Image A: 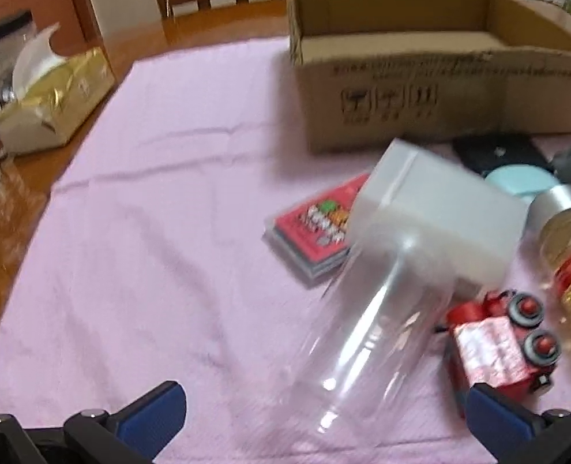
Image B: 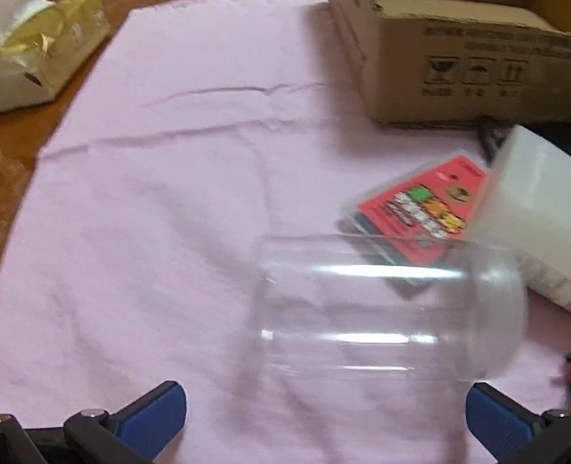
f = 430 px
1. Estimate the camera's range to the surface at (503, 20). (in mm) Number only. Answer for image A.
420
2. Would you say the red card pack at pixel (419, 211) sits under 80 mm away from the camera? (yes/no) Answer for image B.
no
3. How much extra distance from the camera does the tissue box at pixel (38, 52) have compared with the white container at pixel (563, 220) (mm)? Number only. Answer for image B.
150
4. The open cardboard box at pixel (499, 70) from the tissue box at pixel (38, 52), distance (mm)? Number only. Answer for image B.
346
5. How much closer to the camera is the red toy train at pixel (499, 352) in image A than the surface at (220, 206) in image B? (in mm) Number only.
62
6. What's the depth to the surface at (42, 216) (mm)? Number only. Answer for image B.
230
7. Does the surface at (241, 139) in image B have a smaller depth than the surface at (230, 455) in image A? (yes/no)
no
